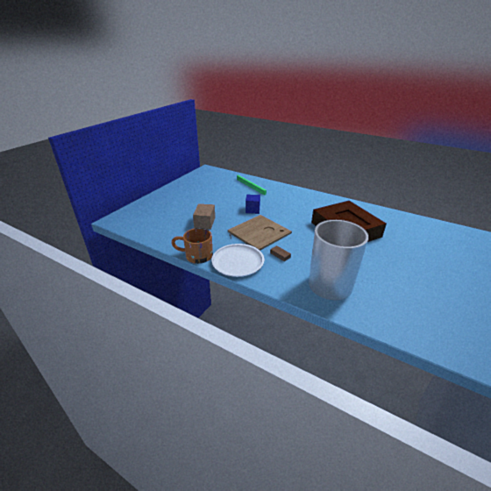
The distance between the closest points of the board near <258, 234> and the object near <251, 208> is 18 mm.
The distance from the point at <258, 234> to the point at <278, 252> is 108 mm.
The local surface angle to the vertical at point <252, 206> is 0°.
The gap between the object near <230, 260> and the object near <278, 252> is 27 mm.
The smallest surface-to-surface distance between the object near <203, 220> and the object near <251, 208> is 100 mm.
